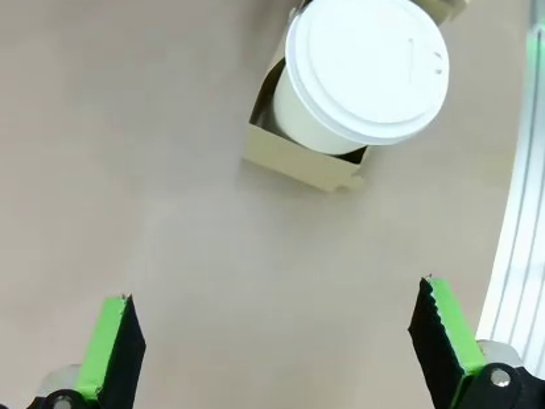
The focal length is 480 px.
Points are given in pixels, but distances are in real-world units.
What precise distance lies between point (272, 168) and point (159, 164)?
0.313 feet

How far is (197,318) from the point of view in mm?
376

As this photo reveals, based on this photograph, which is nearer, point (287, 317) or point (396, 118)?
point (396, 118)

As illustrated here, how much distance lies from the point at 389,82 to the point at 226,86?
0.205 metres

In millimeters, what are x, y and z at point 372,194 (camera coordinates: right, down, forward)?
(87, -8, 407)

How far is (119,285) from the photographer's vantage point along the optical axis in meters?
0.374

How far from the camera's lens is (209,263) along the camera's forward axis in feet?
1.260

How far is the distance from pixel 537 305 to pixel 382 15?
1.601 ft

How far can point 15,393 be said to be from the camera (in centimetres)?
34.6

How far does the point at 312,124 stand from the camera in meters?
0.277

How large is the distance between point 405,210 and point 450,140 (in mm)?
83

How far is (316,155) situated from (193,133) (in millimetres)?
124

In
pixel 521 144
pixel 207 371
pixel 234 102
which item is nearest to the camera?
pixel 207 371

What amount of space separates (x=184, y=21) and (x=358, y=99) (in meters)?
0.252

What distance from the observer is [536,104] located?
61.6cm

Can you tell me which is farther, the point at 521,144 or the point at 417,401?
the point at 521,144

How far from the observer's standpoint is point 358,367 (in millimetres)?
381

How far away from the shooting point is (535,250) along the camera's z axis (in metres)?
0.570

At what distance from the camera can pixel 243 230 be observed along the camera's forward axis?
0.391 meters

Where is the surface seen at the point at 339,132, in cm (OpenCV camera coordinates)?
(3.5, -3.7, 24.6)

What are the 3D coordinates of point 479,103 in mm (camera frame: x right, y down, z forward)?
(205, -97, 435)

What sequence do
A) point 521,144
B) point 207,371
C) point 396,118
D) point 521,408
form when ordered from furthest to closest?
point 521,144, point 207,371, point 396,118, point 521,408
